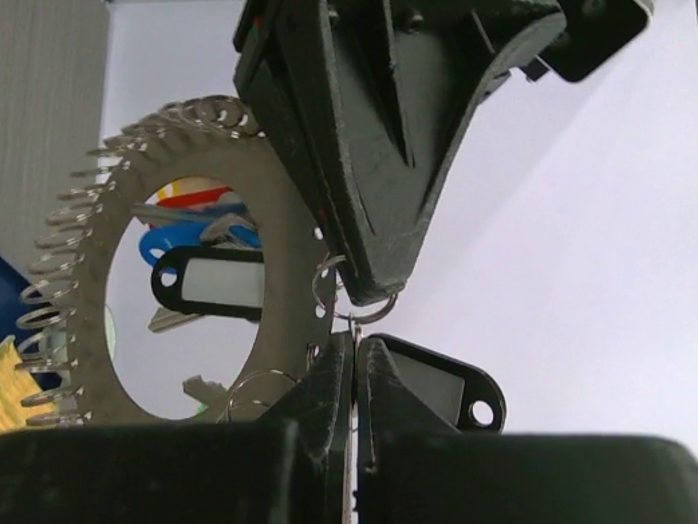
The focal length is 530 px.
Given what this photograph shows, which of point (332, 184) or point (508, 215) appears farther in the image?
point (508, 215)

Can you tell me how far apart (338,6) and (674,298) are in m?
0.78

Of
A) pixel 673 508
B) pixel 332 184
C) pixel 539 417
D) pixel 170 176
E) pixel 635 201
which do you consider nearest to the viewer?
pixel 673 508

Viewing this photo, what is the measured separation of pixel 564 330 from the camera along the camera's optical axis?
74.2 cm

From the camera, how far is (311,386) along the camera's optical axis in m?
0.10

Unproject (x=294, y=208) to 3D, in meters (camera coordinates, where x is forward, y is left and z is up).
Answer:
(0.154, 0.016, 0.015)

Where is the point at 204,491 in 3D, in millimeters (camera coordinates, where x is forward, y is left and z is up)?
(32, 9, -14)

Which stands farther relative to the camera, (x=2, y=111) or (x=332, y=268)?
(x=2, y=111)

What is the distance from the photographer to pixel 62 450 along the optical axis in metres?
0.03

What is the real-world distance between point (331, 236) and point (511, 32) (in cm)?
9.2

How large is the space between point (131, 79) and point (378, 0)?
83.2cm

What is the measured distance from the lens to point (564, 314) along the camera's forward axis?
29.37 inches

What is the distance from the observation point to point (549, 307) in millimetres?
749

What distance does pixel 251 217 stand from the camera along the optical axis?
0.539 feet

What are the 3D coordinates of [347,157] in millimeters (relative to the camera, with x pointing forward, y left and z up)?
(132, 0, 26)

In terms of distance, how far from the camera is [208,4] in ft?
2.86

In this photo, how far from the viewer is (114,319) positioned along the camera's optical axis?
2.581ft

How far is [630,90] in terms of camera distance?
802mm

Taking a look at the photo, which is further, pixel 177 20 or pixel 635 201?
pixel 177 20

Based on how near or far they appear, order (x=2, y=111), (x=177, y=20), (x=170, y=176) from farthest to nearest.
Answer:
(x=177, y=20) → (x=2, y=111) → (x=170, y=176)

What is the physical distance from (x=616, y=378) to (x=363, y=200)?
0.73 meters

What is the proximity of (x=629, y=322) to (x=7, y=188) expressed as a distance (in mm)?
819

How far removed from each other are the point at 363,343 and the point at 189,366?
2.292 ft
